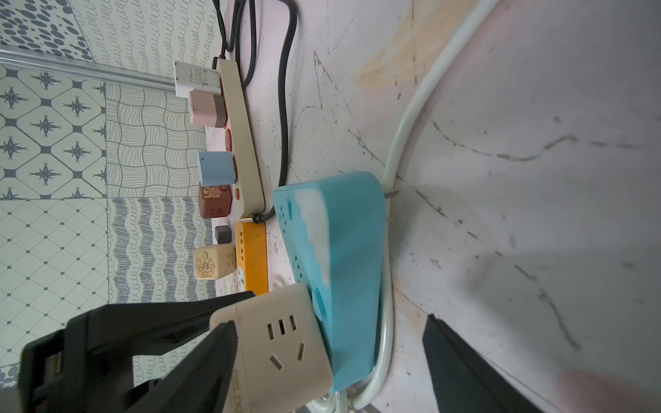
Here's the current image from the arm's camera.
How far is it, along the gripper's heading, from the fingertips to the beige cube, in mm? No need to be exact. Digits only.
283
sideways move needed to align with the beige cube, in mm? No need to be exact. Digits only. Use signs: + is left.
216
